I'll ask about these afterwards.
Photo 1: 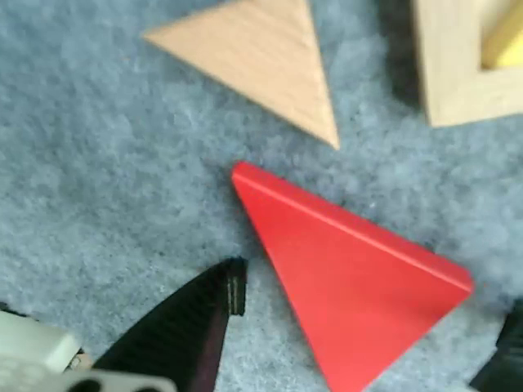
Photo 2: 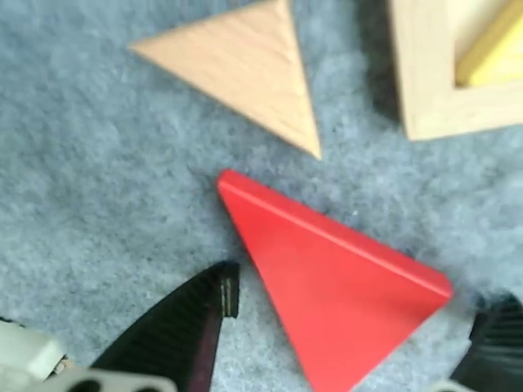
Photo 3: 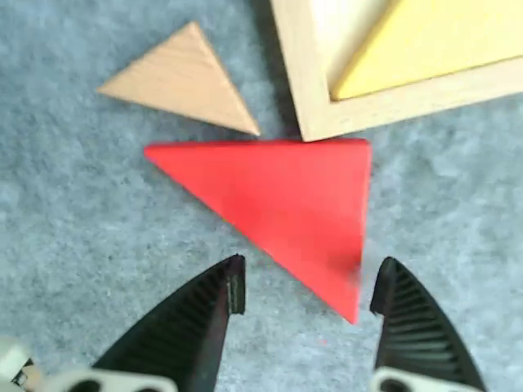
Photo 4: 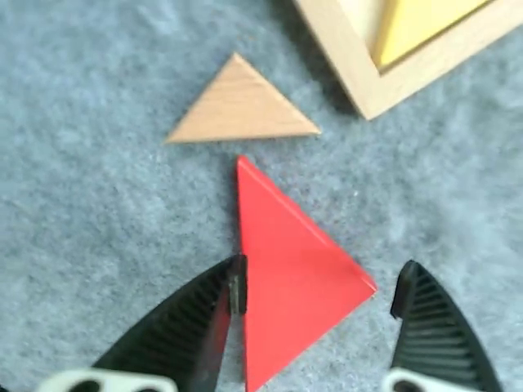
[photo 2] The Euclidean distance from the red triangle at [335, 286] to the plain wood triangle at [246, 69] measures 6.2 centimeters.
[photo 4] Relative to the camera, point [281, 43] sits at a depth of 11.1 centimeters.
